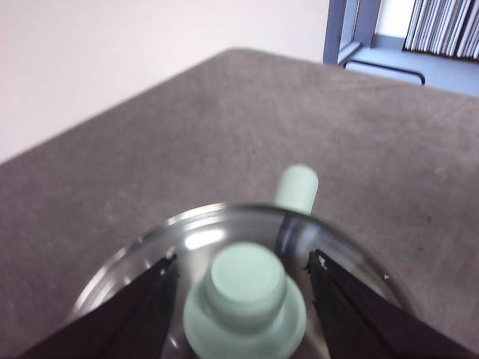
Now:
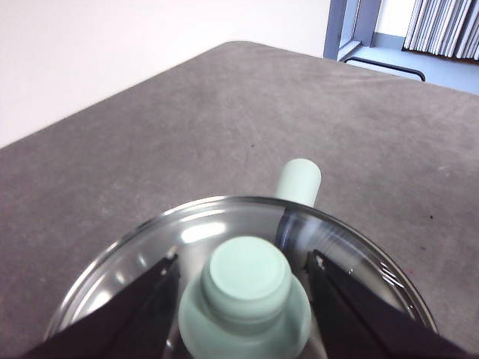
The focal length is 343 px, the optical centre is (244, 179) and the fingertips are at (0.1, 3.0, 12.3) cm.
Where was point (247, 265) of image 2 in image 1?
[245, 271]
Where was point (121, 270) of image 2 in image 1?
[128, 275]
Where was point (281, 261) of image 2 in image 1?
[276, 266]
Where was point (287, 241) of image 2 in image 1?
[287, 246]
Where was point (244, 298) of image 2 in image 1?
[242, 300]
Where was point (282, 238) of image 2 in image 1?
[282, 243]
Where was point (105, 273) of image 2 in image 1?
[114, 278]
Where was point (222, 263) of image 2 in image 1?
[222, 269]
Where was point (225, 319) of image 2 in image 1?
[225, 319]
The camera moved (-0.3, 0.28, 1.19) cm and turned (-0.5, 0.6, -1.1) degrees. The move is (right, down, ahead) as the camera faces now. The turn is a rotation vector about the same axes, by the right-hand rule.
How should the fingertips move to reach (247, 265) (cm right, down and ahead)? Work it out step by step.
In image 1: (245, 271)
Lens distortion: small
Corrected for the turn = (245, 271) rotated by (0.5, -0.6, 1.1) degrees = (240, 268)
Shift in x = 240 - 247 = -7 px, too small to triangulate
Depth by eye: about 11.7 cm
Right of the camera = (x - centre x) * depth / focal length = (247 - 244) * 11.7 / 343 = 0.1 cm
Down from the camera = (y - centre y) * depth / focal length = (265 - 179) * 11.7 / 343 = 2.9 cm
From the fingertips = (right, down, depth) - fingertips = (0.1, 2.9, 11.7) - (0.1, 3.0, 12.3) = (0.0, -0.1, -0.6) cm
Between the fingers? yes
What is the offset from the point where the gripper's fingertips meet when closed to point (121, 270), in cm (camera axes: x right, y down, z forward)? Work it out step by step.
In image 1: (128, 275)
Lens distortion: small
Corrected for the turn = (128, 275) rotated by (0.5, -0.6, 1.1) degrees = (122, 270)
Shift in x = 122 - 121 = 1 px, too small to triangulate
Depth by eye: about 17.0 cm
Right of the camera = (x - centre x) * depth / focal length = (121 - 244) * 17.0 / 343 = -6.1 cm
Down from the camera = (y - centre y) * depth / focal length = (270 - 179) * 17.0 / 343 = 4.5 cm
From the fingertips = (right, down, depth) - fingertips = (-6.1, 4.5, 17.0) - (0.1, 3.0, 12.3) = (-6.2, 1.5, 4.7) cm
Between the fingers? no
